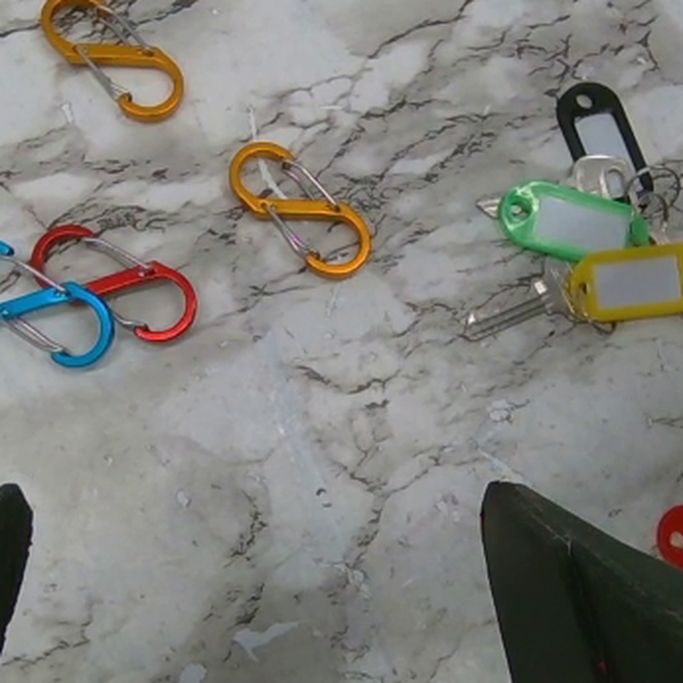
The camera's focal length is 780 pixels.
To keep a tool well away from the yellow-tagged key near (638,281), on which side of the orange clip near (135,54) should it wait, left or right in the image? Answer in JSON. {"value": "left"}
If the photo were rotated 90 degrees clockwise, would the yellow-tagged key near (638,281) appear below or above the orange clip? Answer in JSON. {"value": "below"}
